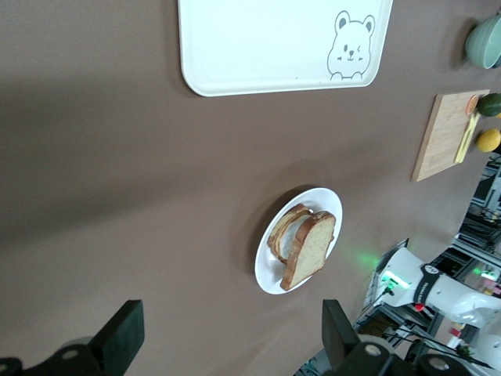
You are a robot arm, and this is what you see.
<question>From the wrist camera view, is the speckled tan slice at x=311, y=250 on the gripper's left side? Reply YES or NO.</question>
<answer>NO</answer>
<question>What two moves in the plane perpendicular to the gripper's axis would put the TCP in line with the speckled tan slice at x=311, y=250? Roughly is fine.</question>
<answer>right: 4 inches, down: 3 inches</answer>
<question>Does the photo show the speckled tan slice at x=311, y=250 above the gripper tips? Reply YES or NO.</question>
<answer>YES</answer>
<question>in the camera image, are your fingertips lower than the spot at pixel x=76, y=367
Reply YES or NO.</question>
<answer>NO</answer>
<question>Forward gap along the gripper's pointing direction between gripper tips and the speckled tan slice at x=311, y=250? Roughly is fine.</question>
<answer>14 inches</answer>
